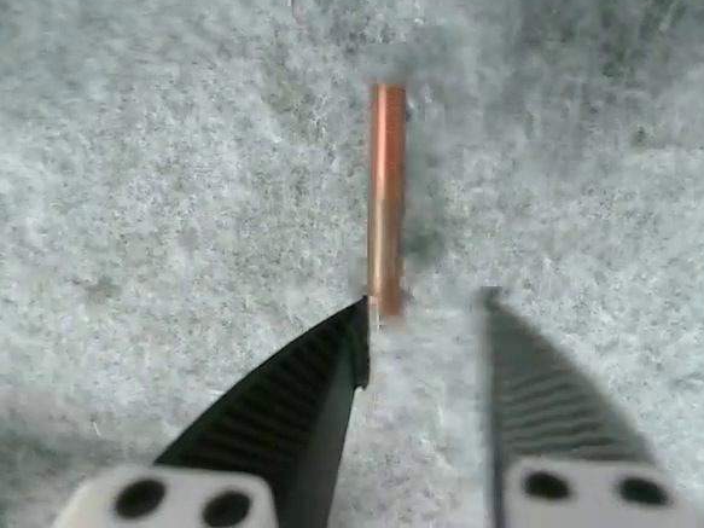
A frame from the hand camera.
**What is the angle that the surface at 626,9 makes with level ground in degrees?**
0 degrees

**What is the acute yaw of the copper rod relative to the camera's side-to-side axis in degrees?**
89 degrees

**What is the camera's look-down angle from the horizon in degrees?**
58 degrees

